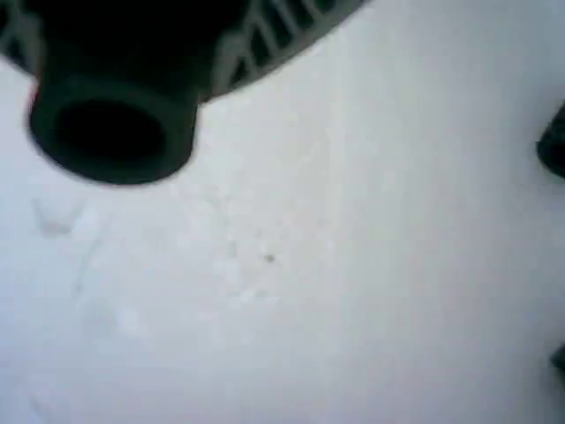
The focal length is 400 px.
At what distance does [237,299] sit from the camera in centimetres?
24.7

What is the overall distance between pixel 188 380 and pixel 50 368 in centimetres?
9.1

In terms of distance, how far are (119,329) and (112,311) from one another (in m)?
0.013

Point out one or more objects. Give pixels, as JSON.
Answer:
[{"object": "short black cylinder sleeve", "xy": [113, 128]}]

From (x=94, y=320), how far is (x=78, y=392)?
57mm

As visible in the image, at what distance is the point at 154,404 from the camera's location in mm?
268

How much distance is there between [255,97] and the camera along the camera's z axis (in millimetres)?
214

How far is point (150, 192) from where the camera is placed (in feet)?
0.750

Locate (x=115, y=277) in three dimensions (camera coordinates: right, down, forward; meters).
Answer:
(-0.108, 0.040, 0.244)

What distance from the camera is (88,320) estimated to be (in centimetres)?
25.2

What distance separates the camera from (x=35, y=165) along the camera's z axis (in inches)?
8.92

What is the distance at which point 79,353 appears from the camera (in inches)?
10.19

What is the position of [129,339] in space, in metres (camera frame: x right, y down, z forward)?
(-0.104, 0.081, 0.255)

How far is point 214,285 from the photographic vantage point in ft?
0.803

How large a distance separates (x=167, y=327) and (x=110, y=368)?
50mm
